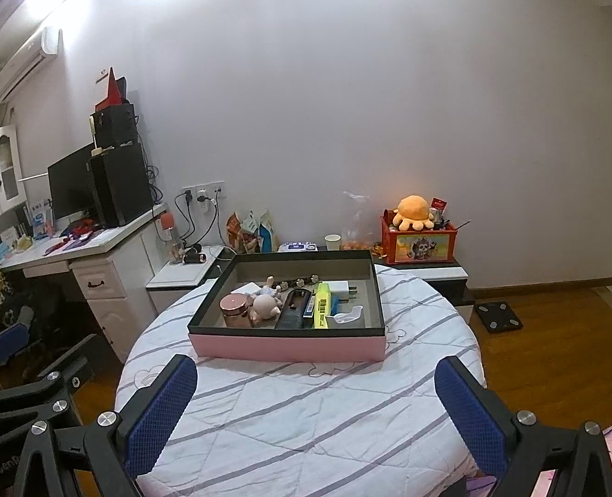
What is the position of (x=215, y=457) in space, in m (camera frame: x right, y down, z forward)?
(-0.104, 0.227, 0.240)

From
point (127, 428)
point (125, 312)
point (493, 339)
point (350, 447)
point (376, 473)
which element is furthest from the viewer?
point (493, 339)

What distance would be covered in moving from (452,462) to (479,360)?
169 mm

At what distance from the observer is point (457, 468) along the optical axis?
20.4 centimetres

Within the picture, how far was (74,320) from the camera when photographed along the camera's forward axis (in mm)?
1576

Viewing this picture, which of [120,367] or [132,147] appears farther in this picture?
[120,367]

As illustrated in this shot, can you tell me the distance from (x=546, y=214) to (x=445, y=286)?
3.191ft

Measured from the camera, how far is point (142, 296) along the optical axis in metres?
1.176

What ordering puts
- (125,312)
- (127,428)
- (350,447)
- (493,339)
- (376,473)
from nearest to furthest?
(127,428) < (376,473) < (350,447) < (125,312) < (493,339)

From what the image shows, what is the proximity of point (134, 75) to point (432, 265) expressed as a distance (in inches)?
72.77

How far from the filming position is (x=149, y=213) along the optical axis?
1283mm

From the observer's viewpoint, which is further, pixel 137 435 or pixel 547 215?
pixel 547 215

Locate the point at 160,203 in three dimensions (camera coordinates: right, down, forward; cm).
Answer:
(-80.6, -26.7, 143.6)

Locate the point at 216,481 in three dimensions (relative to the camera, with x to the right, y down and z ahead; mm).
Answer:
(-97, 238, 211)

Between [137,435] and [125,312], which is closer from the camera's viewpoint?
[137,435]

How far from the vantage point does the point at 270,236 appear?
1.333m

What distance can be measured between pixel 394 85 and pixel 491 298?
1380mm

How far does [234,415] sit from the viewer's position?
297 mm

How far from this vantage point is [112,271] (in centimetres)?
100.1

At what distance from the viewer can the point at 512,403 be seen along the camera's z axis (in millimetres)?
839

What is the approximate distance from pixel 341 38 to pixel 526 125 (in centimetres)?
107.1

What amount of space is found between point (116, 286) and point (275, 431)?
109.6 centimetres

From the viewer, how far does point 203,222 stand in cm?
145.9
